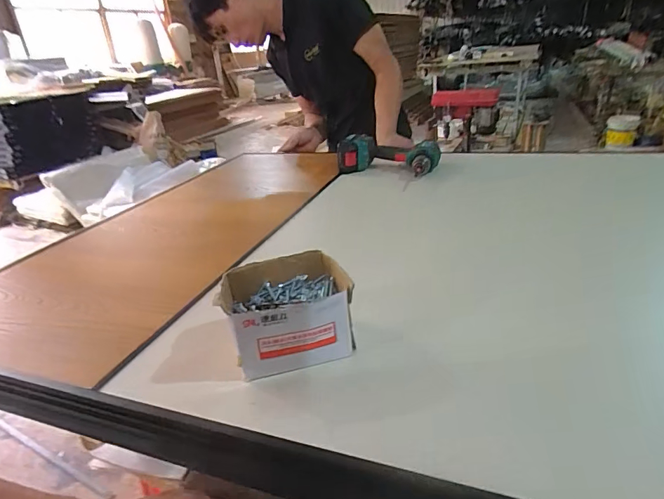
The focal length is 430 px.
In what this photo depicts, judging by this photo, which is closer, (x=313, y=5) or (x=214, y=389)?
(x=214, y=389)

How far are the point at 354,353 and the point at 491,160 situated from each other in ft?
2.668

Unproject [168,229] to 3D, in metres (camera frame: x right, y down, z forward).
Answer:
(-0.310, -0.038, 0.813)

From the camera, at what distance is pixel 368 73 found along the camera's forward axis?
1.318 meters

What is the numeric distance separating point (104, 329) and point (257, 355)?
0.241 metres

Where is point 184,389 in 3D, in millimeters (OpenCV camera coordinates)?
(-143, 136, 416)

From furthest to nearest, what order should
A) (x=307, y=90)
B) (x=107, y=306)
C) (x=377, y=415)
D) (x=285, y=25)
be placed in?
(x=307, y=90), (x=285, y=25), (x=107, y=306), (x=377, y=415)

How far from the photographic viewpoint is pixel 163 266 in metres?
0.651

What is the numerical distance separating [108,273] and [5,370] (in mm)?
233

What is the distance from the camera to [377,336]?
1.523 feet

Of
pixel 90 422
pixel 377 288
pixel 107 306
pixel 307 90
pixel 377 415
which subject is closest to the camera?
pixel 377 415

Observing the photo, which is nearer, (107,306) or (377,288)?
(107,306)

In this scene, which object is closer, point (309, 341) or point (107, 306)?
point (309, 341)

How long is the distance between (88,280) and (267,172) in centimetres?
58.7

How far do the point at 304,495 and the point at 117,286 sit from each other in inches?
16.58

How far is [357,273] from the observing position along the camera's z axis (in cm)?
115.1

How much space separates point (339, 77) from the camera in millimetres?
1369

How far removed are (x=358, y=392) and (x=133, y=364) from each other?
0.244 m

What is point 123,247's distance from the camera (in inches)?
29.86

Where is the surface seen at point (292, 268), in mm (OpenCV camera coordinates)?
(-44, 21, 479)

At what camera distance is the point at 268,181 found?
3.505 ft

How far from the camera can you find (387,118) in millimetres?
1446

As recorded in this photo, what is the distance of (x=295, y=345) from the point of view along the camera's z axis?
411 millimetres
